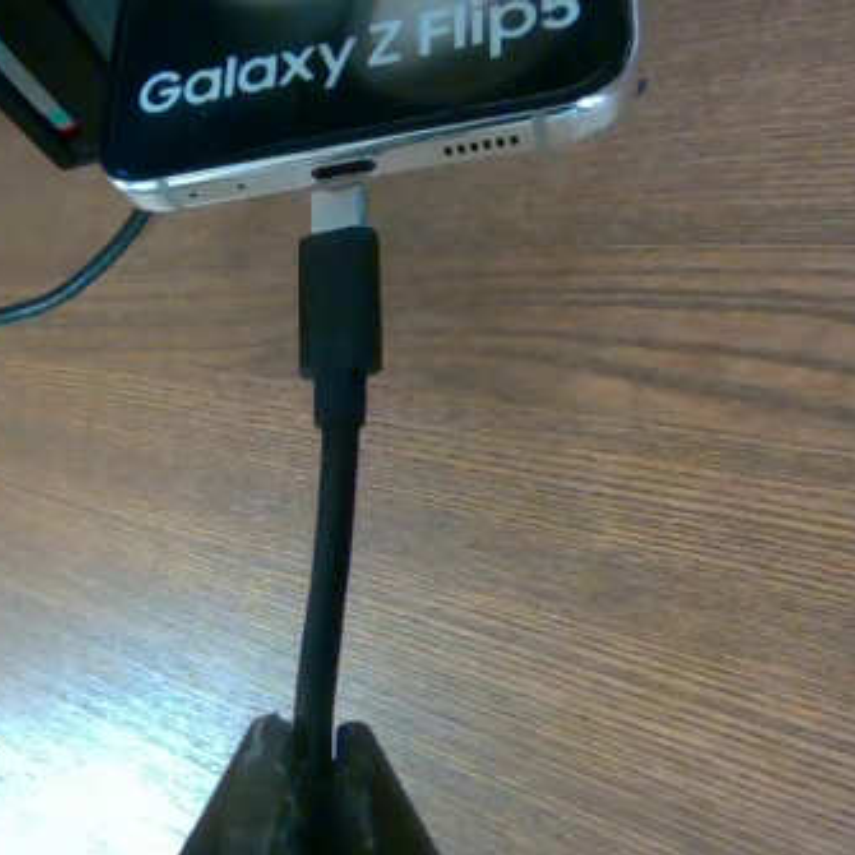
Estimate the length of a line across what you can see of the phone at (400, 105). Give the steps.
Real size ≈ 6.8 cm
Edges: (108, 105), (624, 105)
Apparent size = 624 - 108 = 516 px
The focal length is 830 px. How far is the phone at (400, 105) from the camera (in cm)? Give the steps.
Depth = focal length · real size / apparent size = 830 · 6.8 / 516 = 10.9 cm
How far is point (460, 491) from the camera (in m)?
0.236
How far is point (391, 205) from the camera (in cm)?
26.4
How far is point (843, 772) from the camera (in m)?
0.175
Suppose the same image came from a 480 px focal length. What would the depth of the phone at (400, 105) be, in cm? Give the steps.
Depth = focal length · real size / apparent size = 480 · 6.8 / 516 = 6.3 cm
